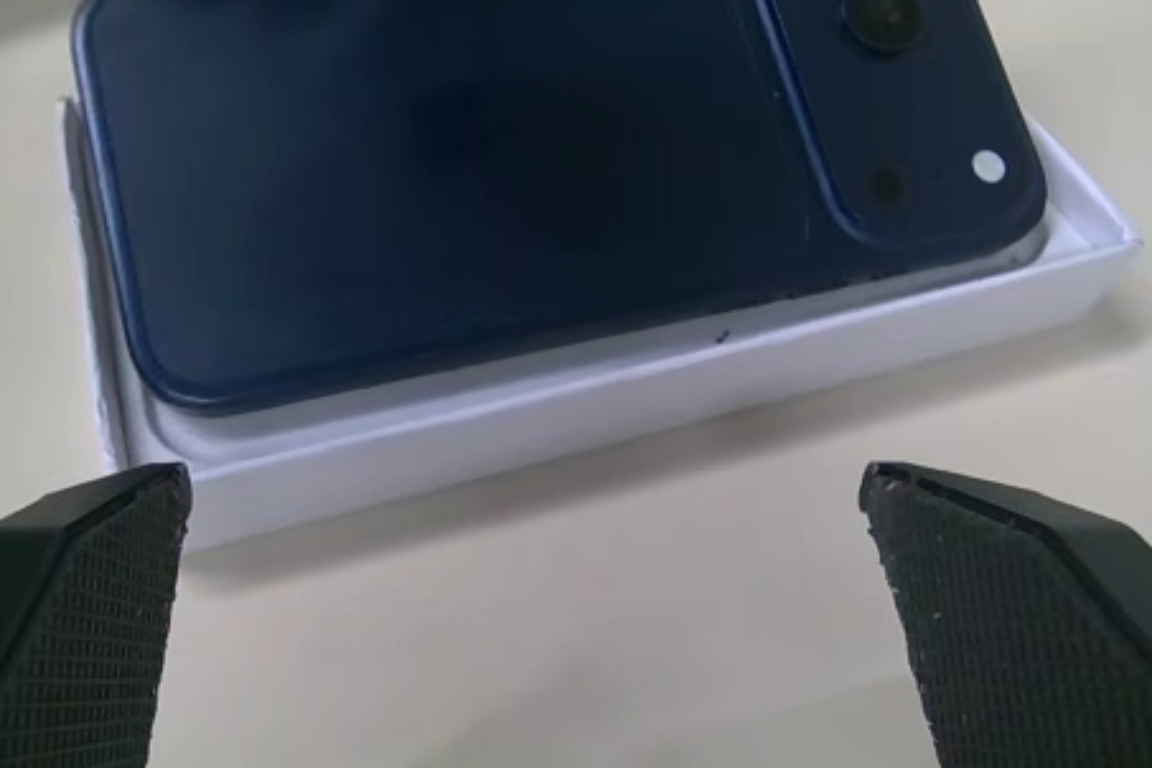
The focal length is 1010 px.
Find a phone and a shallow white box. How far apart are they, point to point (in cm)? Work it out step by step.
Phone: pixel (804, 156), depth ≈ 17.4 cm
Shallow white box: pixel (326, 456), depth ≈ 15.1 cm
Gap in the image plane ≈ 9.6 cm
Depth gap = 17.4 − 15.1 = 2.3 cm
Total distance = √(gap in the image plane² + depth gap²) = √(9.6² + 2.3²) = 9.9 cm
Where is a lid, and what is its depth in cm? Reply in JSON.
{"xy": [1094, 703], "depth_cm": 6.7}
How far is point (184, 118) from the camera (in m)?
0.17
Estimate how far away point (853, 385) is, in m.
0.17
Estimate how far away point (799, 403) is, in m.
0.17
